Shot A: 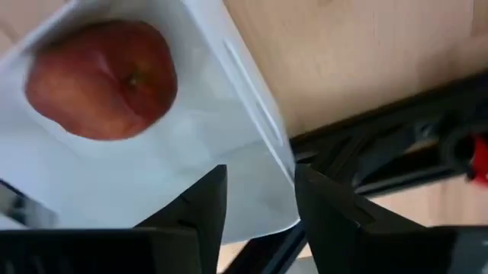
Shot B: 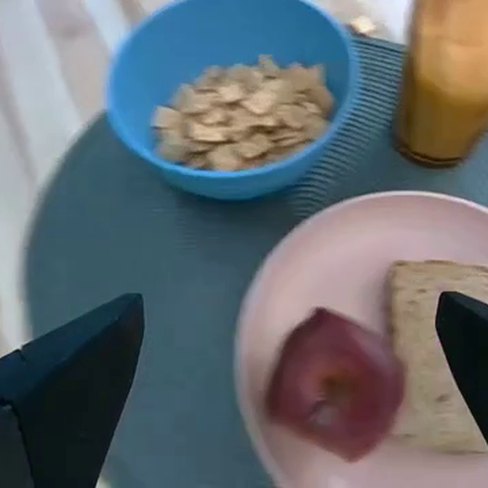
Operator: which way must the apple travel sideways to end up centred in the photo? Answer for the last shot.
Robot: Left
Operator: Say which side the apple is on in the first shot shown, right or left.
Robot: Left
